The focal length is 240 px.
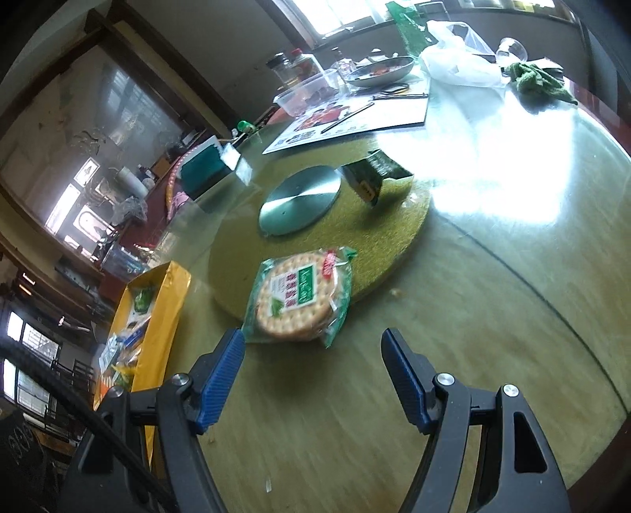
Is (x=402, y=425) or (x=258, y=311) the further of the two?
(x=258, y=311)

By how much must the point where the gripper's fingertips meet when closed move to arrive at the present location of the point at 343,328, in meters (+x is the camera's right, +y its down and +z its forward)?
(0.024, 0.015, 0.069)

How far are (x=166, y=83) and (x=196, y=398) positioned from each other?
1908 millimetres

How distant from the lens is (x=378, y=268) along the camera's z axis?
0.191 meters

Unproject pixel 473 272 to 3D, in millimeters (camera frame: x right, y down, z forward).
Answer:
(125, 4, 159)

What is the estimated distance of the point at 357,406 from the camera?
0.156 metres

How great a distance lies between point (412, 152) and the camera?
244 mm

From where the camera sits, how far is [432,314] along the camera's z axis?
16.3 centimetres

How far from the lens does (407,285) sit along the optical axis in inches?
7.34

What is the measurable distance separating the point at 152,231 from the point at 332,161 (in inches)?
51.20

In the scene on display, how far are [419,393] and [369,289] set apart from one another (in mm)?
126

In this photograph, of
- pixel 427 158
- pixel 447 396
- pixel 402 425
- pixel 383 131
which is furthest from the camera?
pixel 383 131

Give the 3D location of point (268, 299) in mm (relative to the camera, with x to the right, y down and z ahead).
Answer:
(-36, 26, 194)

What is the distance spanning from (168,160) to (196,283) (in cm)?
134.3

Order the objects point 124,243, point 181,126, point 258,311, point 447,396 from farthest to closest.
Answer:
1. point 181,126
2. point 124,243
3. point 258,311
4. point 447,396

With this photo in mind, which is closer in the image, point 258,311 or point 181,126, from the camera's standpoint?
point 258,311

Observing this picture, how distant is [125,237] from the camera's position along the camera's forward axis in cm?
106.4

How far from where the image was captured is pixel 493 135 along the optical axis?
0.199 m

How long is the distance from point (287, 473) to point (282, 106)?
654 millimetres

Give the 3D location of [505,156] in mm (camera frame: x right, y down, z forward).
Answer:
(209, -120, 181)

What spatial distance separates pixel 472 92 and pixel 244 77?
5.563ft

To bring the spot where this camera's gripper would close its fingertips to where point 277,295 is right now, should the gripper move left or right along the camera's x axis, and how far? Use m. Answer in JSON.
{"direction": "left", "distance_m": 0.029}

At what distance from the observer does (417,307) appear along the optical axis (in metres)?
0.173

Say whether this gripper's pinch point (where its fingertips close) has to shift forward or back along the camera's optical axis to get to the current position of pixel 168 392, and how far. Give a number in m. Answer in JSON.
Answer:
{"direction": "back", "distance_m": 0.067}

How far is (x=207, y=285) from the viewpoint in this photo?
34.7 cm

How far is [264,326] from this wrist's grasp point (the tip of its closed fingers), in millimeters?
65

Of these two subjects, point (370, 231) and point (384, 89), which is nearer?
point (370, 231)
